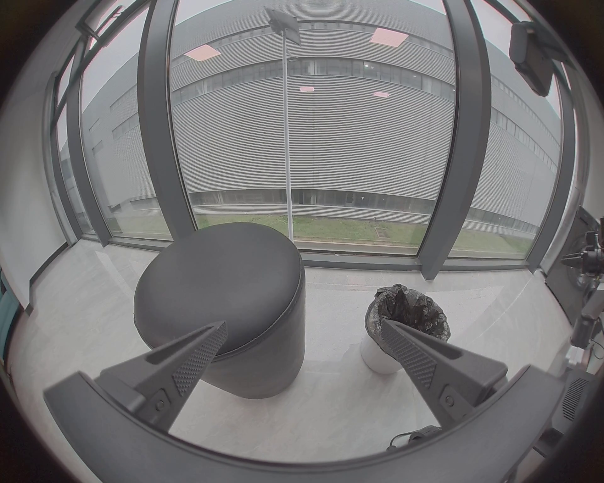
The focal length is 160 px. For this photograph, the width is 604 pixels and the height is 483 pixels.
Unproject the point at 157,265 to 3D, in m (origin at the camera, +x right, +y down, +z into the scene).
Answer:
(-0.269, 0.042, 0.239)

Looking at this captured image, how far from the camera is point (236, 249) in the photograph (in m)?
0.282

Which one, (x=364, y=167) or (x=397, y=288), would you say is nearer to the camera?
(x=397, y=288)

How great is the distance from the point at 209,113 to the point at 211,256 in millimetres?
749

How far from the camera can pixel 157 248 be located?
988mm

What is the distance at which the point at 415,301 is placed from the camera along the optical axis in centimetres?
41.7

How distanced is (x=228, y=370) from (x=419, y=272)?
1.007m

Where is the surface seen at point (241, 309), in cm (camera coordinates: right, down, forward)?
(-7.6, 8.3, 18.7)

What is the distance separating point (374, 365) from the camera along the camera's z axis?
0.425 m

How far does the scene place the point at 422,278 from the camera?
0.773m

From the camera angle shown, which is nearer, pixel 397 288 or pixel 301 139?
pixel 397 288

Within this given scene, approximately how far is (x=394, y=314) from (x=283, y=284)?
420 mm

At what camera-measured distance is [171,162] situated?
2.196 ft

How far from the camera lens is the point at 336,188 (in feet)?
2.367

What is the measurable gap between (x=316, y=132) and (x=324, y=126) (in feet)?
0.126

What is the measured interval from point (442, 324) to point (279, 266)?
0.476 m

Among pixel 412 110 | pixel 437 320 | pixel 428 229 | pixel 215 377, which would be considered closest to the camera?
pixel 215 377

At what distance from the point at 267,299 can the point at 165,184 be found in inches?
35.26

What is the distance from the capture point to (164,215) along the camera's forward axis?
73.6 cm

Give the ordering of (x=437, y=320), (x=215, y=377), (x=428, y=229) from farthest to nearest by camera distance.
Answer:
(x=428, y=229) → (x=437, y=320) → (x=215, y=377)

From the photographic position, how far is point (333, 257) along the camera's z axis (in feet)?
2.897

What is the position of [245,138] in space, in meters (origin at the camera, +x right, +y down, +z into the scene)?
(-0.254, -0.466, 0.635)

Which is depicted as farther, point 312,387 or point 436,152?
point 436,152
